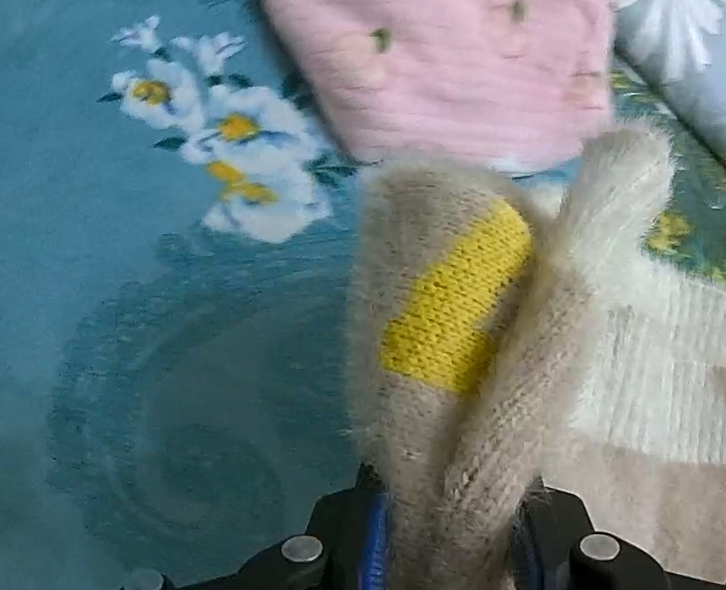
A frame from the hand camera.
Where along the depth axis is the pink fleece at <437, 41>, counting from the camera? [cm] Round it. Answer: 32 cm
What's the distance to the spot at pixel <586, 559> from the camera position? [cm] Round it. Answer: 7 cm
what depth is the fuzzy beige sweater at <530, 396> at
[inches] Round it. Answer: 4 in
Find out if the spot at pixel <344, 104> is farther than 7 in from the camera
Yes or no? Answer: yes
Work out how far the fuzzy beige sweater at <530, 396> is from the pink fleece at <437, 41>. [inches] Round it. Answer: 11 in
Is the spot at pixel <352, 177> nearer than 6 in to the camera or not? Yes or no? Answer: no
